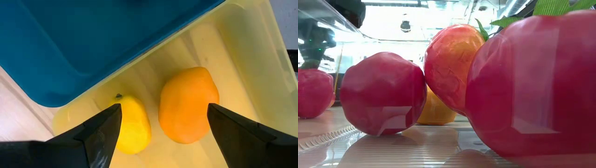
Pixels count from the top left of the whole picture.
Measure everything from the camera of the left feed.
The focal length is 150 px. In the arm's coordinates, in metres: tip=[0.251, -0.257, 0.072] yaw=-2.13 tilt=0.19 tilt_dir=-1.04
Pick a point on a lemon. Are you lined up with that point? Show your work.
Lemon: pixel (131, 127)
Going straight down, the gripper lands at: (160, 99)
Error right in the image ~ -0.027 m
Error up in the image ~ -0.028 m
Image right, in the arm's axes = (cos(yaw), sin(yaw)) = (cos(-2.13), sin(-2.13)) = (-0.531, -0.848)
Image up, in the arm's axes = (-sin(yaw), cos(yaw)) = (0.848, -0.531)
Move = error right * image right + error up * image up = -0.027 * (-0.531, -0.848) + (-0.028) * (0.848, -0.531) = (-0.009, 0.038) m
New position = tip + move = (0.251, -0.257) + (-0.009, 0.038) = (0.242, -0.219) m
Length of the move = sqrt((-0.009)**2 + 0.038**2) = 0.039 m
Lined up (within 0.02 m)? 0.039 >= 0.02, so no
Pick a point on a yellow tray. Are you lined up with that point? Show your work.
Yellow tray: pixel (242, 55)
Going straight down, the gripper lands at: (160, 99)
Error right in the image ~ 0.095 m
Error up in the image ~ 0.041 m
Image right, in the arm's axes = (cos(yaw), sin(yaw)) = (cos(-2.13), sin(-2.13)) = (-0.531, -0.848)
Image up, in the arm's axes = (-sin(yaw), cos(yaw)) = (0.848, -0.531)
Move = error right * image right + error up * image up = 0.095 * (-0.531, -0.848) + 0.041 * (0.848, -0.531) = (-0.016, -0.102) m
New position = tip + move = (0.251, -0.257) + (-0.016, -0.102) = (0.235, -0.359) m
Length of the move = sqrt((-0.016)**2 + (-0.102)**2) = 0.103 m
Lined up (within 0.02 m)? 0.103 >= 0.02, so no
